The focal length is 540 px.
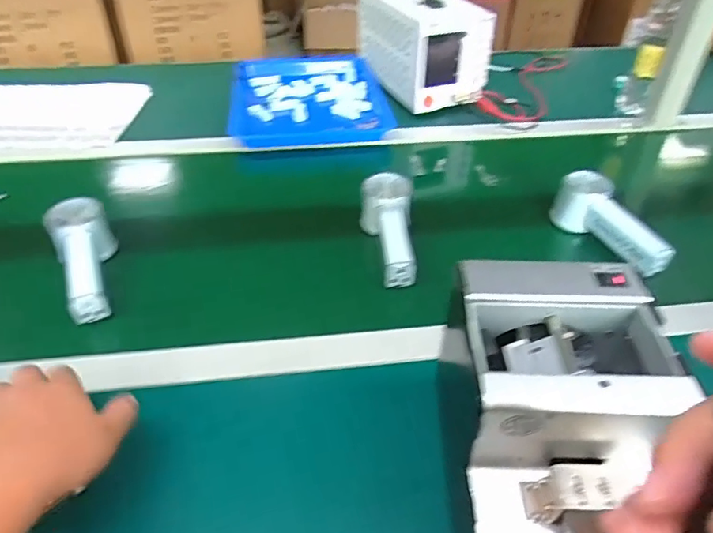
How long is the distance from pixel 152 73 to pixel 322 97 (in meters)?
0.822

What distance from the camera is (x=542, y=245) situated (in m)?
0.719

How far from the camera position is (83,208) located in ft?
1.990

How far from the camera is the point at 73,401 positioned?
14.62 inches

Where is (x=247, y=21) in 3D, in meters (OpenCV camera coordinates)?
(-0.334, -0.755, 1.662)

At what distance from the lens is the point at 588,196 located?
0.655 meters

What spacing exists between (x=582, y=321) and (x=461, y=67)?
664 millimetres

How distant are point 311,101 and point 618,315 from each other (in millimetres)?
740

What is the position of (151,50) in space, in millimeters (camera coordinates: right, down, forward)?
(-624, -660, 1645)

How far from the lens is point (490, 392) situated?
296 millimetres

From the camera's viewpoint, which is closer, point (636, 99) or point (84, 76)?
point (636, 99)

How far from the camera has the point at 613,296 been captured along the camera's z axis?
1.165 feet

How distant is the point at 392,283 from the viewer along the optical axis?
1.893 feet

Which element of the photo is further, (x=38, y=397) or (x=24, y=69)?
(x=24, y=69)

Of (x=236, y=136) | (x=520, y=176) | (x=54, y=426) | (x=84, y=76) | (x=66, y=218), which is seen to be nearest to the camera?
(x=54, y=426)

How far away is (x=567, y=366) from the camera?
0.331 m

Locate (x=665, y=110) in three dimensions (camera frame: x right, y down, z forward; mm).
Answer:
(519, -263, 900)

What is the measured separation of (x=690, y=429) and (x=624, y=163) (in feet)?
3.170

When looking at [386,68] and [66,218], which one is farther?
[386,68]

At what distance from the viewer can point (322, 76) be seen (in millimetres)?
1064

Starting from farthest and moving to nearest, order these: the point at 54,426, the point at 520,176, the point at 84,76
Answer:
1. the point at 84,76
2. the point at 520,176
3. the point at 54,426

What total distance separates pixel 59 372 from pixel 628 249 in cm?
58.8

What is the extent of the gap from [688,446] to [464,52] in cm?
87.1
